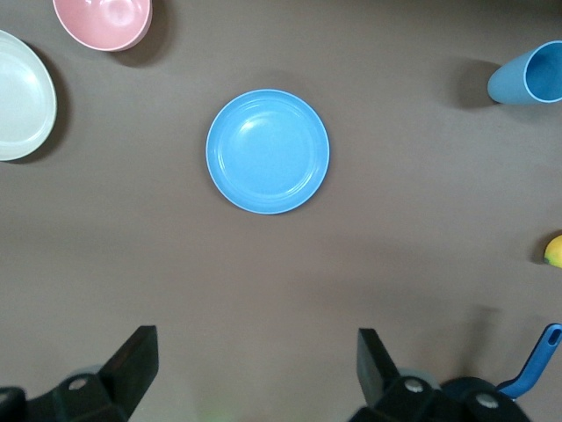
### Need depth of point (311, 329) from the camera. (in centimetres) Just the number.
63.1

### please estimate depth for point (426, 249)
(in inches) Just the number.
23.7

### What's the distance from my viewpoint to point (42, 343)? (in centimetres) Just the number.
63.4

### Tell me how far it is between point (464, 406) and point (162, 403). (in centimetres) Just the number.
70.9

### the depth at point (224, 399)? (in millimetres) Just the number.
660

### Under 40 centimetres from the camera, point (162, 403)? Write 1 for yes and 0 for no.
0

